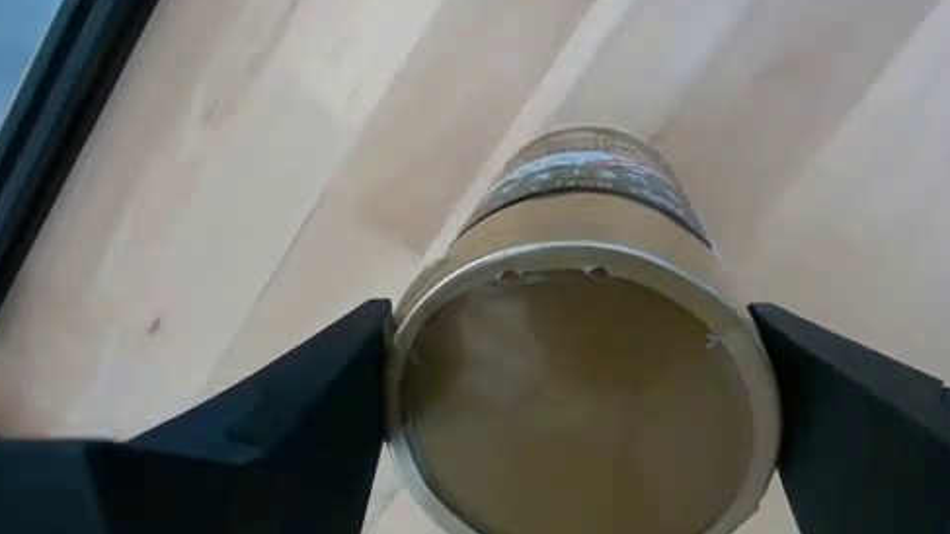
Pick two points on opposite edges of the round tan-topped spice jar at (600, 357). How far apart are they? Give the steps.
Physical span ≈ 5.3 cm
Opposite edges: (397, 463), (726, 292)
Span in the image = √((726 - 397)² + (463 - 292)²) = 371 px
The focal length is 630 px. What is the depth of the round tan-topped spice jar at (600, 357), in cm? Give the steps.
Depth = focal length · physical span / span in the image = 630 · 5.3 / 371 = 9.0 cm
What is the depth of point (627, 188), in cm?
11.1
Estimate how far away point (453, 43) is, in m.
0.232
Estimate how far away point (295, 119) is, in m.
0.246
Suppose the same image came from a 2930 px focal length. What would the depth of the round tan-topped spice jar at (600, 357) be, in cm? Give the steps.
Depth = focal length · physical span / span in the image = 2930 · 5.3 / 371 = 41.9 cm
